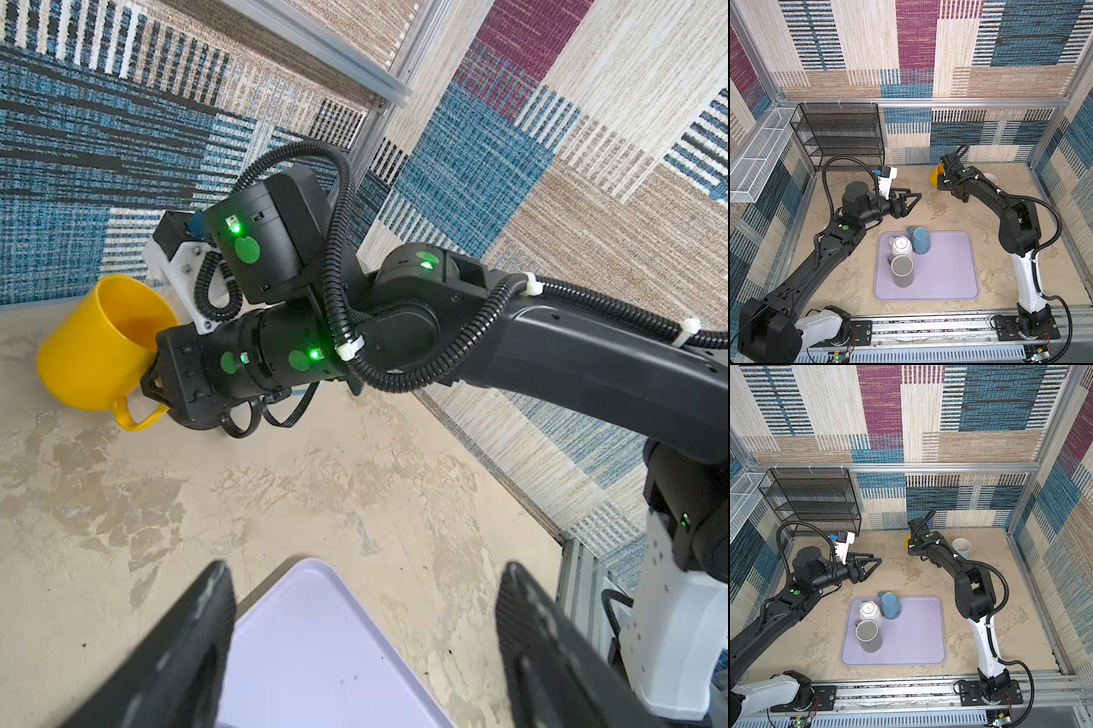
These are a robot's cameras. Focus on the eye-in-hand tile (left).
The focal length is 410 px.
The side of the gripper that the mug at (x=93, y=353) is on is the left.
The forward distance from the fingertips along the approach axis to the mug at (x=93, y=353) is 22.8 cm.
